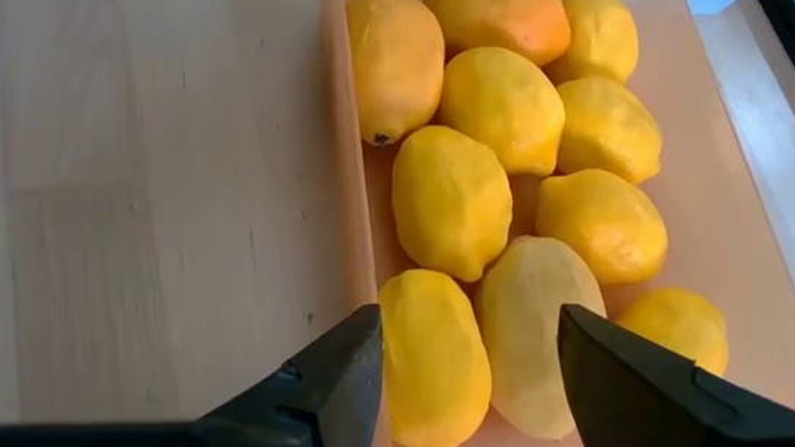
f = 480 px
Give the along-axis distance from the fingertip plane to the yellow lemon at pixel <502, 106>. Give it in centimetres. about 12.6 cm
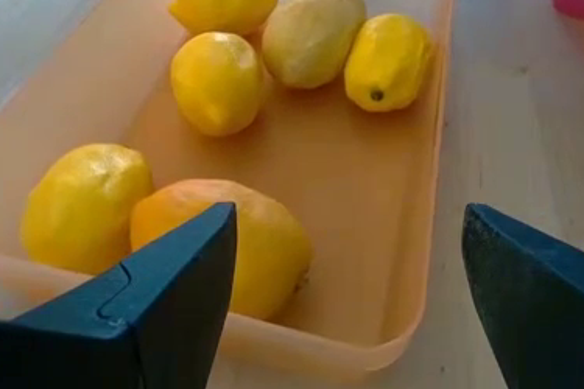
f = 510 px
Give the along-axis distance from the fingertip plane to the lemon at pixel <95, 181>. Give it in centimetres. about 9.1 cm
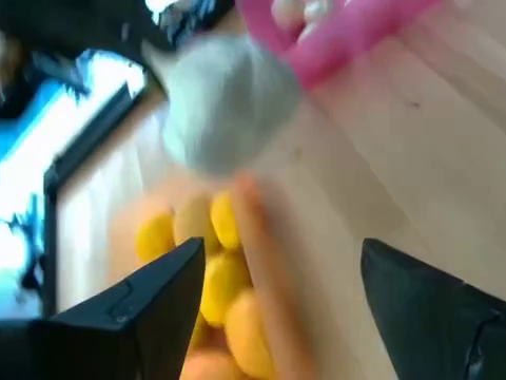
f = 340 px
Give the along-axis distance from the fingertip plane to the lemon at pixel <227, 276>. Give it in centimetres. about 16.9 cm
